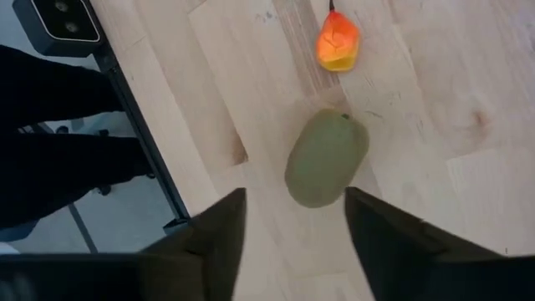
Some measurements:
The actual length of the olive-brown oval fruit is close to 0.06 meters.
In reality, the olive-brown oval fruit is 0.04 meters wide.
